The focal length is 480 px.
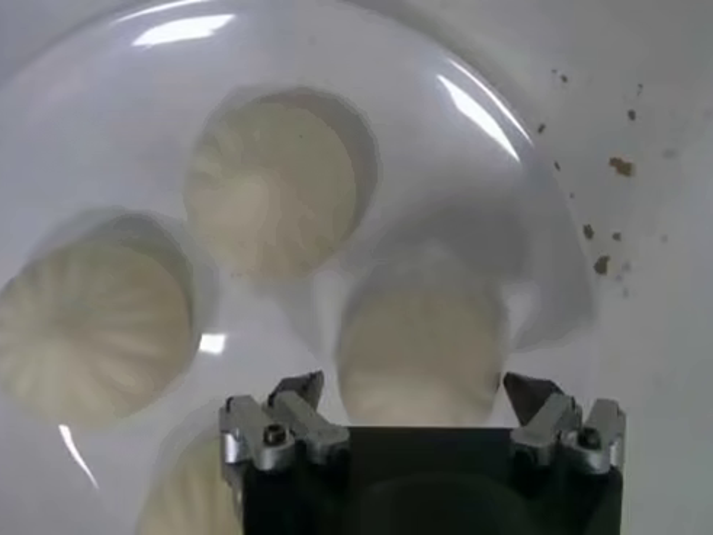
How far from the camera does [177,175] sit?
23.7 centimetres

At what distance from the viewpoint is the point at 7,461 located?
23.4 centimetres

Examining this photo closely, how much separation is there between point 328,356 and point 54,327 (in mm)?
122

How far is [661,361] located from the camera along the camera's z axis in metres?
0.257

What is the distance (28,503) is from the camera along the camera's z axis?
0.235 m

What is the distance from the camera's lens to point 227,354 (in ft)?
0.793

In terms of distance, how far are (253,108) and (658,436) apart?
283 millimetres

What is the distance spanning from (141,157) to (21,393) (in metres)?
0.117

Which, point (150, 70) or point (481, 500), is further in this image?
point (150, 70)

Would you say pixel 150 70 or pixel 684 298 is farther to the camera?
pixel 684 298

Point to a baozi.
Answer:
[417,342]

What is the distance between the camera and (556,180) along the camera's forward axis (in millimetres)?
239

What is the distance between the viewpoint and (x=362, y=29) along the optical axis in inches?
9.00

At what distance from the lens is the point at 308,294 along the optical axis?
0.243m

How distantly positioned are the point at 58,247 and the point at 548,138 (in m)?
0.250

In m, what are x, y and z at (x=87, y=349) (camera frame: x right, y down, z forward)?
(-0.117, 0.036, 0.217)

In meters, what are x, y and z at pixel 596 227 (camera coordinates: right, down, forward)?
(0.133, -0.022, 0.254)

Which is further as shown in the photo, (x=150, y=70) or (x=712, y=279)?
(x=712, y=279)
